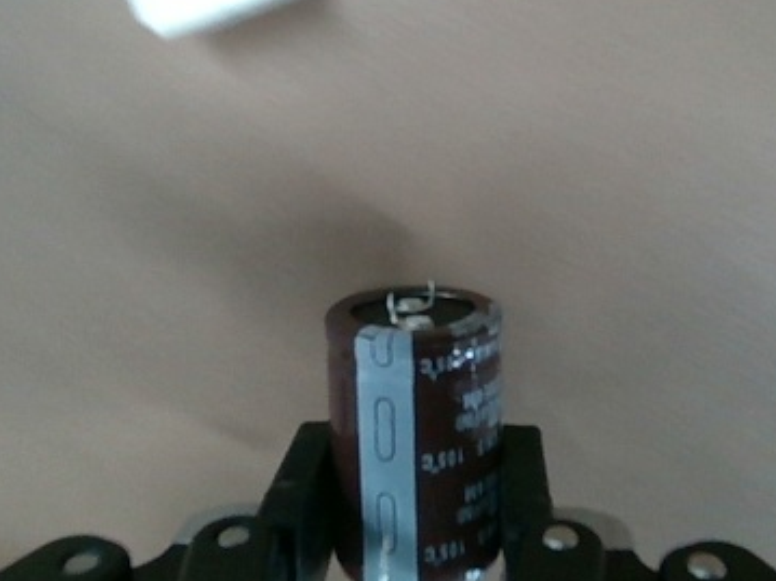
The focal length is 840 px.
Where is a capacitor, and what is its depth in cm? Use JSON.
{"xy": [411, 350], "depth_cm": 13.2}
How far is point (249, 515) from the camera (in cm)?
13.0
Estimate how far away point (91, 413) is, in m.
0.173
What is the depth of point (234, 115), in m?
0.165
